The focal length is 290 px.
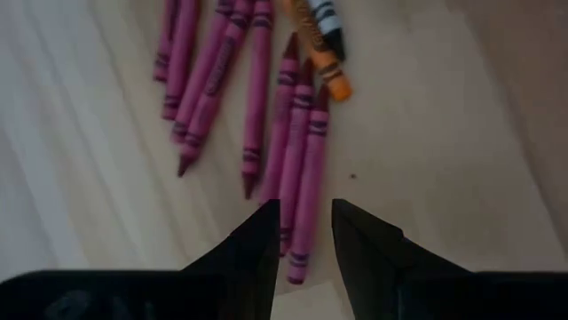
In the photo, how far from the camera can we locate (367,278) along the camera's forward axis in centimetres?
7.4

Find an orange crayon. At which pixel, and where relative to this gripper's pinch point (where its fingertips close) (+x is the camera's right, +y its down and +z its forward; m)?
[319,53], offset (0.004, -0.065, 0.013)

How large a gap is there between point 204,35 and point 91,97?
77 millimetres

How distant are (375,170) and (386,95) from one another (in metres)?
0.032

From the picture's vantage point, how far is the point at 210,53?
135 mm

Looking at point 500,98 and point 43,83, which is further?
point 43,83

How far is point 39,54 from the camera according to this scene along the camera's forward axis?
168 mm

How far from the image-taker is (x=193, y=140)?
14.1cm

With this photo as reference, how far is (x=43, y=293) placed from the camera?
1.33 inches

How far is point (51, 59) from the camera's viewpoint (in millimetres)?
166

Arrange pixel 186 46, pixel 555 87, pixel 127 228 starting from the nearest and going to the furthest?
1. pixel 555 87
2. pixel 186 46
3. pixel 127 228

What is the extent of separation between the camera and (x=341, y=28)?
0.402ft

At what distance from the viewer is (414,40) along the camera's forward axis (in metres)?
0.118

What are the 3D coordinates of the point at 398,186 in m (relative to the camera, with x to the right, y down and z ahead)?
(0.049, 0.010, 0.124)

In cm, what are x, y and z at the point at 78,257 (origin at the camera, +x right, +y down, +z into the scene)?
(-12.6, 5.7, 17.2)

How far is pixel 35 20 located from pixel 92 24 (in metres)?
0.041

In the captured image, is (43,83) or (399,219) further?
(43,83)

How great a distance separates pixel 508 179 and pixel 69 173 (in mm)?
225
